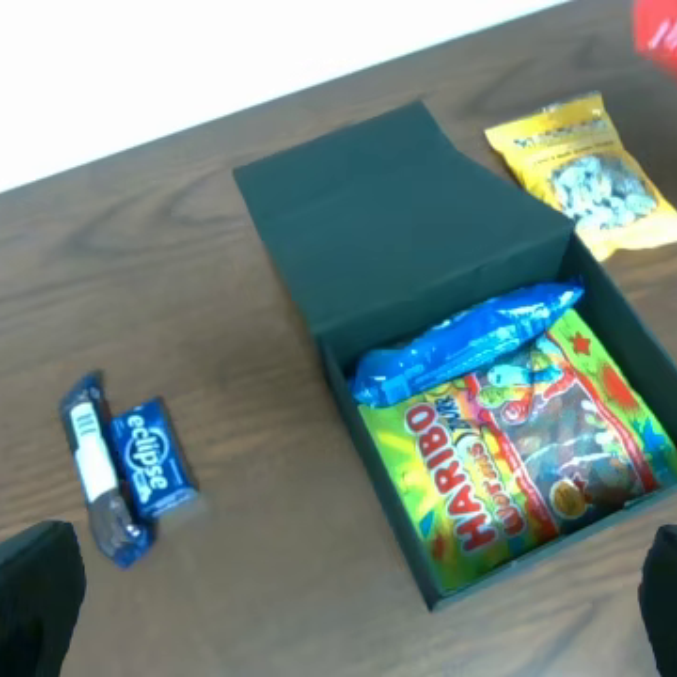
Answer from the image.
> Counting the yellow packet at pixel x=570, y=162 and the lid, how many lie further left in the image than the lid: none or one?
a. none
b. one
a. none
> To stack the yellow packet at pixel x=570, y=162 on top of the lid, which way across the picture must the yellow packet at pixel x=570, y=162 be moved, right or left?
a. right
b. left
b. left
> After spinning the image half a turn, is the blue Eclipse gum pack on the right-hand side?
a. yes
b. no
a. yes
